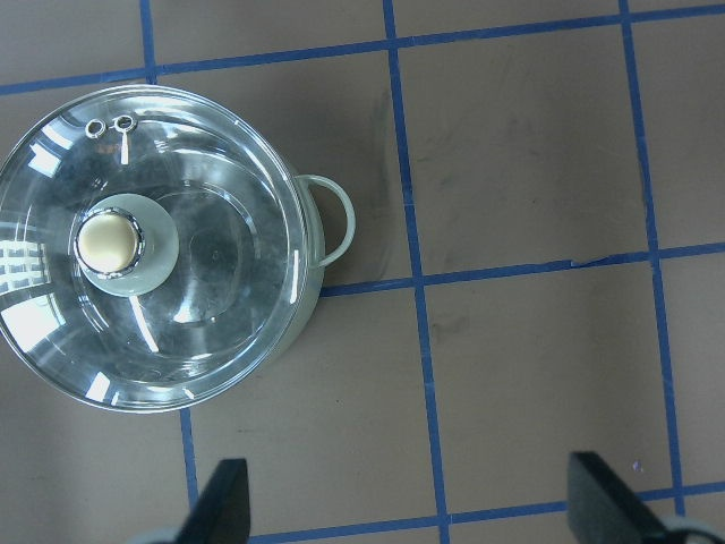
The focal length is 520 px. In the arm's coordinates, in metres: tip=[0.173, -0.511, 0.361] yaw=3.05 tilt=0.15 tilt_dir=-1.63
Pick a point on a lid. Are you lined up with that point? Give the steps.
Lid: pixel (154, 246)
Where the gripper would land: (381, 350)
Error right in the picture ≈ -0.150 m
Error up in the picture ≈ 0.089 m
Picture right, in the arm's axes = (cos(yaw), sin(yaw)) = (cos(3.05), sin(3.05)) = (-0.996, 0.091)
Picture up, in the arm's axes = (-sin(yaw), cos(yaw)) = (-0.091, -0.996)
Move = error right * picture right + error up * picture up = -0.150 * (-0.996, 0.091) + 0.089 * (-0.091, -0.996) = (0.141, -0.102) m
New position = tip + move = (0.173, -0.511) + (0.141, -0.102) = (0.314, -0.613) m
Distance to move = sqrt(0.141^2 + (-0.102)^2) = 0.174 m
Lined up (within 0.02 m)? 0.174 >= 0.02, so no
